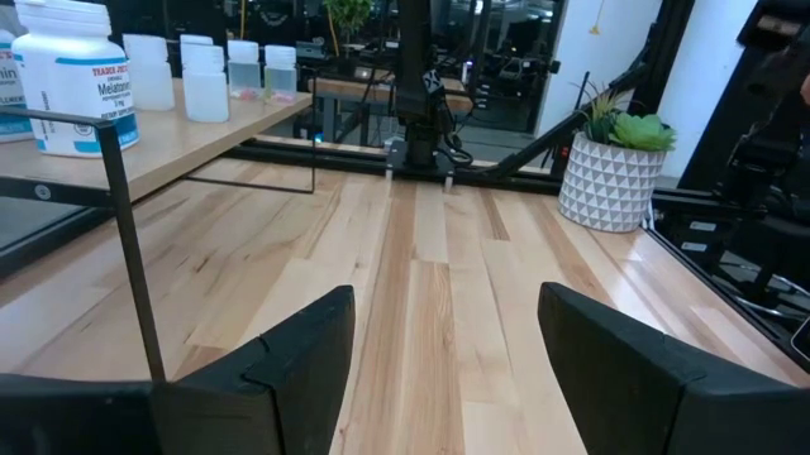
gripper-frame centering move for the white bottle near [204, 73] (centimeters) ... 18.6 to the left, 6.4 up
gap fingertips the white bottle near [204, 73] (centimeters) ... 33.8
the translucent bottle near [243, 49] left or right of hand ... left
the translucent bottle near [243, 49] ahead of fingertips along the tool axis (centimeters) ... 37.1
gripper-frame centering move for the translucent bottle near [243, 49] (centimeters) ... 18.6 to the left, 8.9 up
